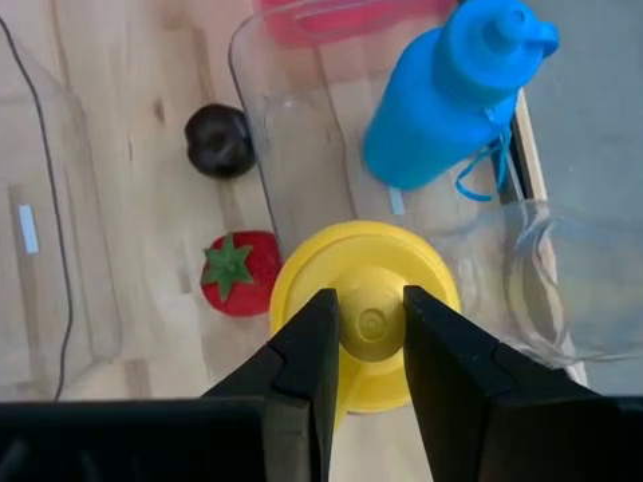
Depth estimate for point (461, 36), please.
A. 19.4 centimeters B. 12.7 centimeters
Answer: A
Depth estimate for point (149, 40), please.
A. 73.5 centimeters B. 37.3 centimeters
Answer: B
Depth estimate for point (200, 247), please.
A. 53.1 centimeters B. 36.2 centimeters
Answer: B
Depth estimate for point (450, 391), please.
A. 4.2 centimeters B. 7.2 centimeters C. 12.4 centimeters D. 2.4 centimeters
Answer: B
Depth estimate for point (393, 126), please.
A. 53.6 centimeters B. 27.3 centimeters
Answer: B
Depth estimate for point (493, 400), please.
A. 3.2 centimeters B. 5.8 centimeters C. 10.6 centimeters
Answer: B
